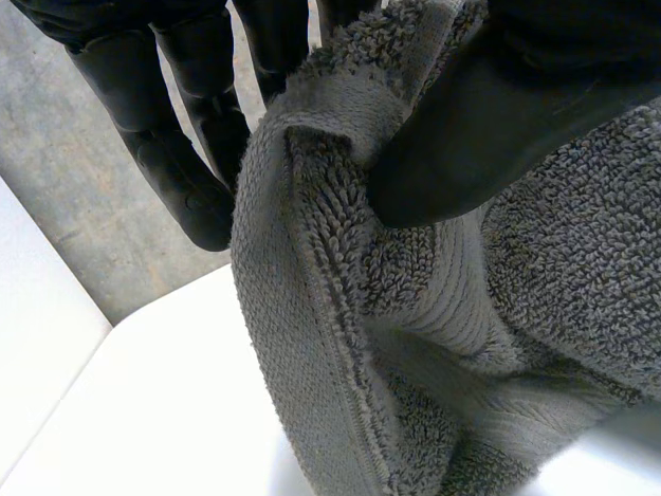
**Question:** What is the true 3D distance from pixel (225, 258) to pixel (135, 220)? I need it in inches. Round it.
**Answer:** 5 inches

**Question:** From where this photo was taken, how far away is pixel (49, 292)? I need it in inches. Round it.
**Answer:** 20 inches

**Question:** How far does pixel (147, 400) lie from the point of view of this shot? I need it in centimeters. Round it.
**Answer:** 36 centimeters

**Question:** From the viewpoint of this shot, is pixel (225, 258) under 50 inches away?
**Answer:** yes

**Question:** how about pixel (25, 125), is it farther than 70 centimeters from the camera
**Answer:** no

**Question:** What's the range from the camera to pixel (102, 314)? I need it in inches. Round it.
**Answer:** 23 inches

